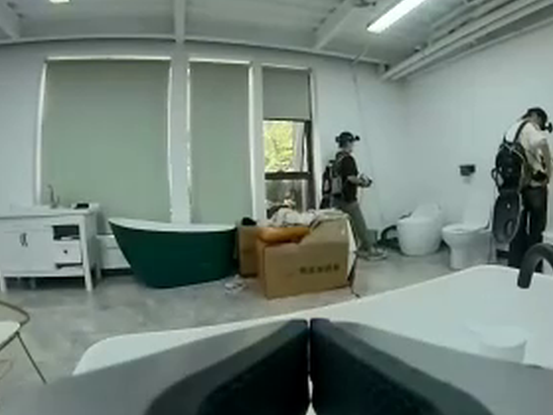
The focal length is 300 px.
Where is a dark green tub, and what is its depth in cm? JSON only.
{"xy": [176, 249], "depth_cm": 254.0}
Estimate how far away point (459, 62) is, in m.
3.286
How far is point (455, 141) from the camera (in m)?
3.441
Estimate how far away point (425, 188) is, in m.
3.934
